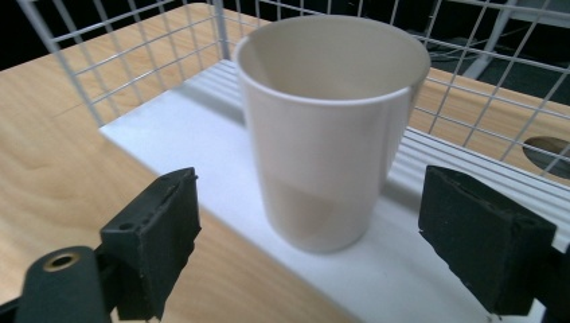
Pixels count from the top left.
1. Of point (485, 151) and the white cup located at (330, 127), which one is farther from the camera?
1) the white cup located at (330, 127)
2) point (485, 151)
2
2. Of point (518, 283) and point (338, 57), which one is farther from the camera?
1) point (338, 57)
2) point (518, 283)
1
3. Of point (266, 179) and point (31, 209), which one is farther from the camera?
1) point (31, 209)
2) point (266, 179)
1
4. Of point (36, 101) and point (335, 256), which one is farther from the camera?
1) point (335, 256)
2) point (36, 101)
2
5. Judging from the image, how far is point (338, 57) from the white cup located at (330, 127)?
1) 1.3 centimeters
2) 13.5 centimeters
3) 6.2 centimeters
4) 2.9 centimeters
3
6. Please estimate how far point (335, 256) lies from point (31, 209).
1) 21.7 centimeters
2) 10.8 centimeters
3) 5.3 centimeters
1
